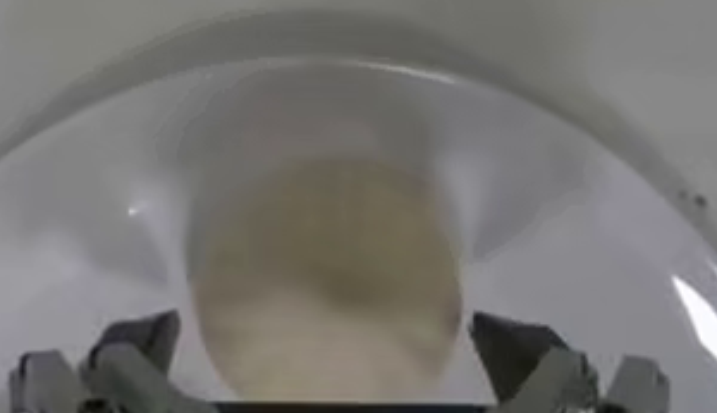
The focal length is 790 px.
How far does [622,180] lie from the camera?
251mm

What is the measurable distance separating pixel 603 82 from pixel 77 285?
191mm

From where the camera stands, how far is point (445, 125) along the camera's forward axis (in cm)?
24.7

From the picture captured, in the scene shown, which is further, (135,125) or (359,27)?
(359,27)

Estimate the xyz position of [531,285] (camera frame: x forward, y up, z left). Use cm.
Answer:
(26.6, -2.5, -5.6)

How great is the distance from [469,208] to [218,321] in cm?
8.7

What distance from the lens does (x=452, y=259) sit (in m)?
0.259

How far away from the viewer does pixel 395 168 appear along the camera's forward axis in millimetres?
254

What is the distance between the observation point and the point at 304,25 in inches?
10.45

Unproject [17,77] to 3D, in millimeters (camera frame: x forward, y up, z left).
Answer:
(246, 42, 110)

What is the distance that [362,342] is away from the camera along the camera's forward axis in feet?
0.820

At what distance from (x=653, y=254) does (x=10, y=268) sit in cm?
19.6

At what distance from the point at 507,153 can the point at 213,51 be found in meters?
0.101

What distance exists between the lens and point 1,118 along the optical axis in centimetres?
24.4

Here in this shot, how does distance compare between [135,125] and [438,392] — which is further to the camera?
[438,392]

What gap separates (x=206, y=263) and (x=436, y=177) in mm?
77

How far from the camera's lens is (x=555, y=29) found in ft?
0.932

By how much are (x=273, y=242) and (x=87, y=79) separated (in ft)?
0.267

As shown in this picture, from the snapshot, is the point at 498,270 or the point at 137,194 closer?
the point at 137,194

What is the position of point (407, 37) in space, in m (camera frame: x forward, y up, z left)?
(0.273, 0.059, -0.016)

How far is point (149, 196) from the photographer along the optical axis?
240mm
